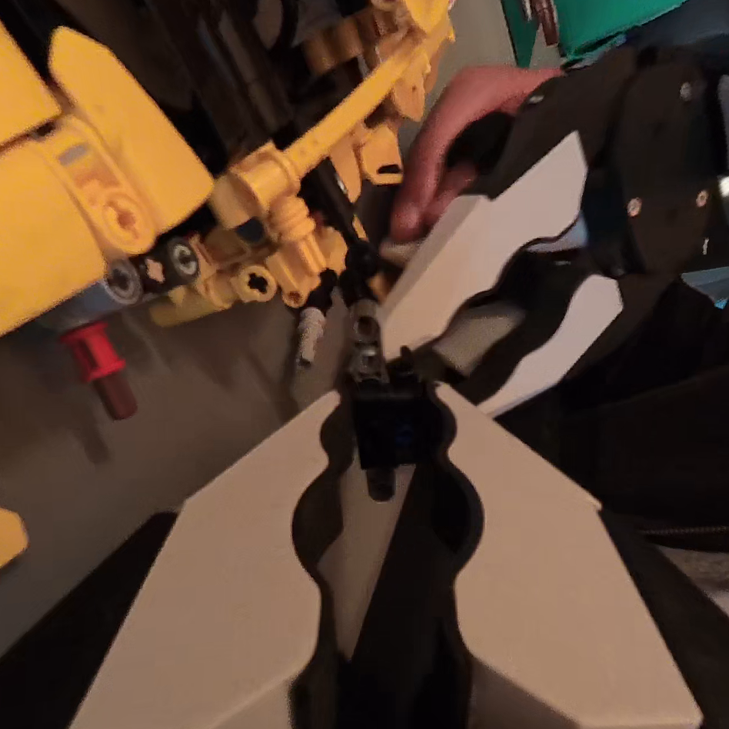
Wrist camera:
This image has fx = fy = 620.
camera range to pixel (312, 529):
10 cm
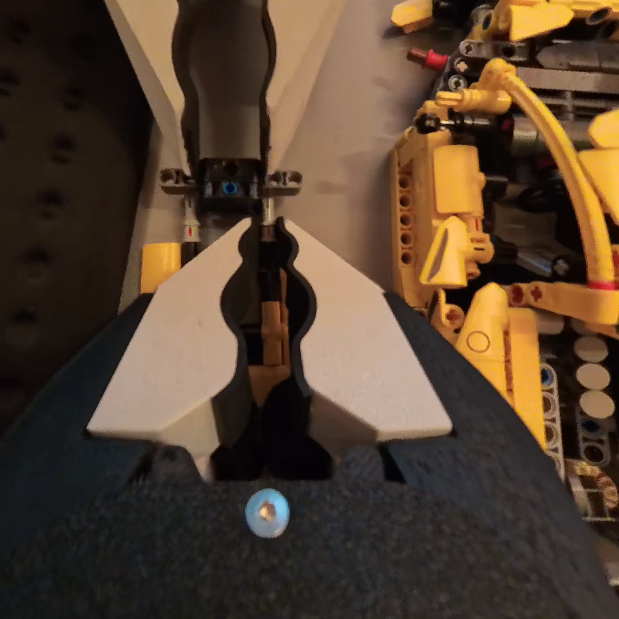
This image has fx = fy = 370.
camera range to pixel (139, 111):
13 cm
